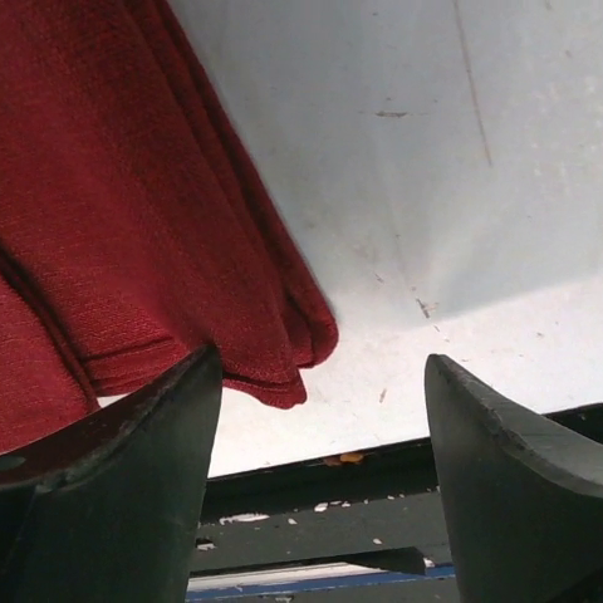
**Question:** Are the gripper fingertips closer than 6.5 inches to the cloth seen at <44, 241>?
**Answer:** yes

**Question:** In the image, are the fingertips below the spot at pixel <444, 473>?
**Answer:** no

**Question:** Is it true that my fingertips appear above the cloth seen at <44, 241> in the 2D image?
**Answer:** no

